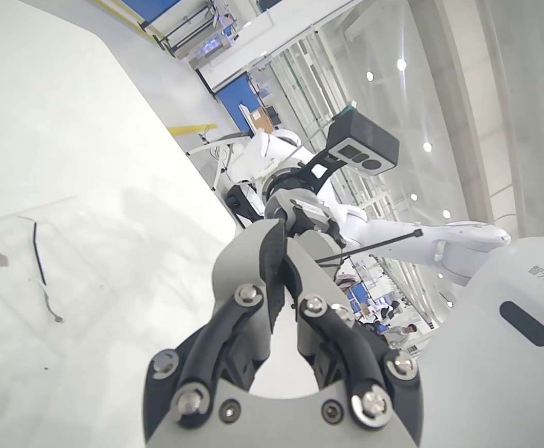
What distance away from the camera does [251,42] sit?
4419 millimetres

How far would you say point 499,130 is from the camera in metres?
3.515

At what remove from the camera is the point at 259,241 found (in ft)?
0.343

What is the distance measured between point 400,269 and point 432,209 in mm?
1572

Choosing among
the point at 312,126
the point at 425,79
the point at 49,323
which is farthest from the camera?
the point at 312,126

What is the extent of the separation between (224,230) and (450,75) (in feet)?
15.582

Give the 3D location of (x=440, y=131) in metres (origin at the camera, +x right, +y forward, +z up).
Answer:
(3.077, 4.376, 1.701)

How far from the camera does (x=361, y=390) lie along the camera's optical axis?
0.192ft

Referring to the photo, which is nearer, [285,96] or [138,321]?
[138,321]

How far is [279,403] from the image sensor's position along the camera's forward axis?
57mm

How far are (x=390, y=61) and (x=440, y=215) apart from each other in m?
3.372

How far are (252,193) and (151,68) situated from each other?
6.747ft

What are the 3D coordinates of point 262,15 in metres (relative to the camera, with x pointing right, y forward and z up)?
(-0.175, 4.220, 3.546)

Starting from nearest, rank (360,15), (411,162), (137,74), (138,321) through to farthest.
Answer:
(138,321)
(137,74)
(360,15)
(411,162)

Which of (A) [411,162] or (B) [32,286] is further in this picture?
(A) [411,162]

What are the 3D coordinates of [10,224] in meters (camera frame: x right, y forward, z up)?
(-0.236, 0.216, 0.000)

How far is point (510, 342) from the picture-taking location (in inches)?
10.20

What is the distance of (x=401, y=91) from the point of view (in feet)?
15.127

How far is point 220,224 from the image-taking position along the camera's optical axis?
680mm

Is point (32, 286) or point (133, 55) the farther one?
point (133, 55)

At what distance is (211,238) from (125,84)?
42.2 centimetres

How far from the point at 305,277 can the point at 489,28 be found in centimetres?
465.5

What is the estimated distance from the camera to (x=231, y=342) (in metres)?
0.076
